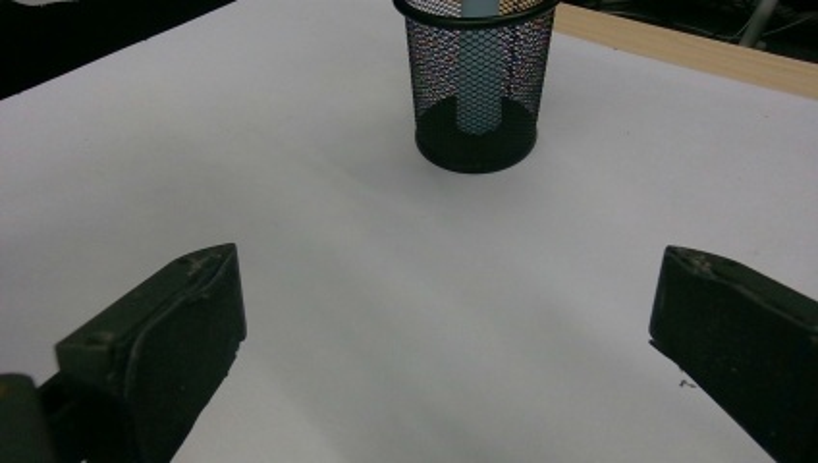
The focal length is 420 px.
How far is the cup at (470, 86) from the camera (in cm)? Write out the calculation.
Real span ≈ 7.5 cm
Edge pixels: (411, 86), (543, 86)
Span in the image = 543 - 411 = 132 px
Distance from the camera = focal length * real span / span in the image = 420 * 7.5 / 132 = 23.9 cm
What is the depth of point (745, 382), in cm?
7.0
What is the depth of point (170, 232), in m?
0.262
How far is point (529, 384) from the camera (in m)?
0.182
